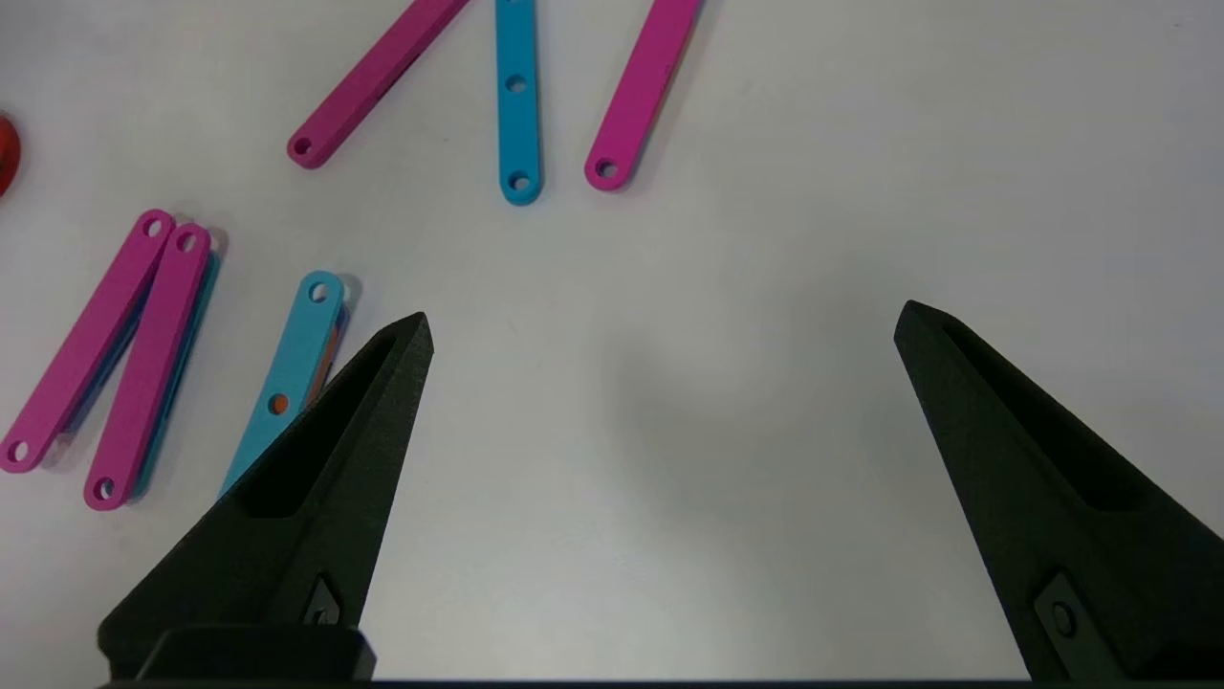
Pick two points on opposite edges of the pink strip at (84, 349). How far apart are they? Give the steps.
Real size ≈ 12.9 cm
Endpoints: (10, 472), (168, 214)
Size in the image = √((168 − 10)² + (472 − 214)²) = 303 px
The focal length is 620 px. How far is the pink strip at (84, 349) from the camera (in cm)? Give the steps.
Distance = focal length × real size / size in the image = 620 × 12.9 / 303 = 26.4 cm
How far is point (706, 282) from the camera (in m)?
0.26
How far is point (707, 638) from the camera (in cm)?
22.6
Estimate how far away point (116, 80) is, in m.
0.33
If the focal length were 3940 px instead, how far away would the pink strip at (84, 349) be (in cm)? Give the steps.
Distance = focal length × real size / size in the image = 3940 × 12.9 / 303 = 167.7 cm
